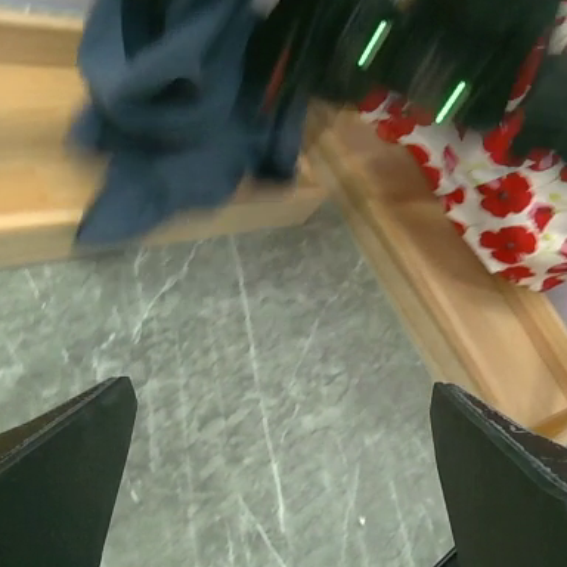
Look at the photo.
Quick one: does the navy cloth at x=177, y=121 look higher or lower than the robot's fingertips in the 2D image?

The navy cloth at x=177, y=121 is higher in the 2D image.

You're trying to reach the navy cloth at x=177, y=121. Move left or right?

My answer: left.

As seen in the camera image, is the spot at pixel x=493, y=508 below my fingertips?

Yes.

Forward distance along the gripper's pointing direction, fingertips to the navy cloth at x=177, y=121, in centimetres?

Approx. 25.6 centimetres.

